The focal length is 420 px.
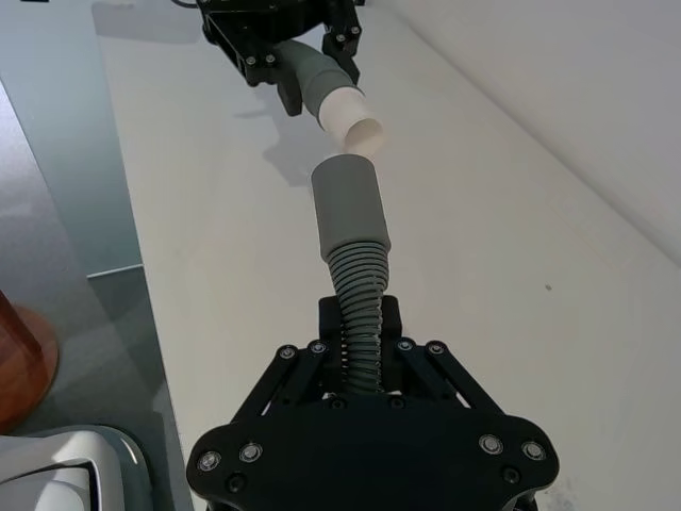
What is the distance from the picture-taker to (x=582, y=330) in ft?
0.979

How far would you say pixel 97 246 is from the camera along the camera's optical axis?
97.5 centimetres

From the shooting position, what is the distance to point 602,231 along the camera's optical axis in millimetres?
375

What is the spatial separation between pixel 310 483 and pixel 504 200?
1.150 ft

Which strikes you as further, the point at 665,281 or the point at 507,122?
the point at 507,122

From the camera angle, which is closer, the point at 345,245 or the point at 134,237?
the point at 345,245

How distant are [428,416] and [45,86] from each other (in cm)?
87.1

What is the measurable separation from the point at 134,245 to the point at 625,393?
1009mm

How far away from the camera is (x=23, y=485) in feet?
1.513

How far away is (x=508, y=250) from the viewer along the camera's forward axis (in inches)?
13.63

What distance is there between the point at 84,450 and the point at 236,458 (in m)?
0.528

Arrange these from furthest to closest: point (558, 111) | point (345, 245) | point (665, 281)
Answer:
1. point (558, 111)
2. point (665, 281)
3. point (345, 245)

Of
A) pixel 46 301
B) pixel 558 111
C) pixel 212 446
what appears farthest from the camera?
pixel 46 301

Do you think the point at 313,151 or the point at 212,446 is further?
the point at 313,151

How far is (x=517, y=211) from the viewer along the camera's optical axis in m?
0.381

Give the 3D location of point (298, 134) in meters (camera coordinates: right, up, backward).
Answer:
(-0.044, 0.121, -0.421)

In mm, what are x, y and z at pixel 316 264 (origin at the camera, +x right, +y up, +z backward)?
(-20, -7, -320)

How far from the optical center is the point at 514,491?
9.2 centimetres

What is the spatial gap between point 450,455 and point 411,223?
272 mm

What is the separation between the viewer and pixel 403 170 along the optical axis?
0.406 metres

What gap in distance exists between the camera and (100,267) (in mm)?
1022

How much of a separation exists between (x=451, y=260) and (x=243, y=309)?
0.166 m

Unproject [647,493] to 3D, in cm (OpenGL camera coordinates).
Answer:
(16.8, -13.1, -22.9)
